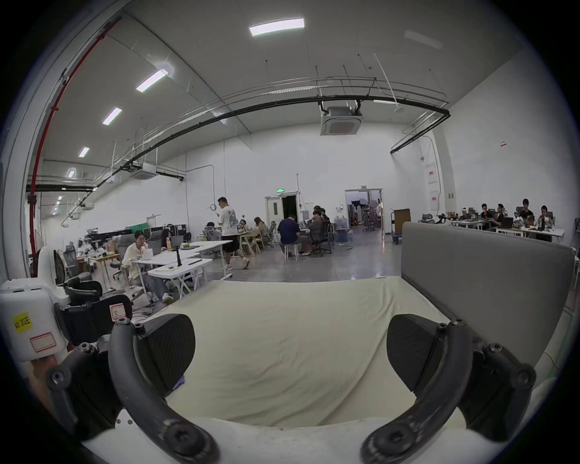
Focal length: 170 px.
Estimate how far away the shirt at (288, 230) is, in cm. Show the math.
Physical size ≈ 61.0 cm
Endpoints: (286, 218), (292, 243)
Apparent size = sqrt((292 - 286)^2 + (243 - 218)^2) = 26 px
Distance = focal length * physical size / apparent size = 170 * 61.0 / 26 = 398.8 cm
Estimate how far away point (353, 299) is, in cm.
114.7
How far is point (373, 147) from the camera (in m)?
6.535
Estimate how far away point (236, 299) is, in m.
1.310
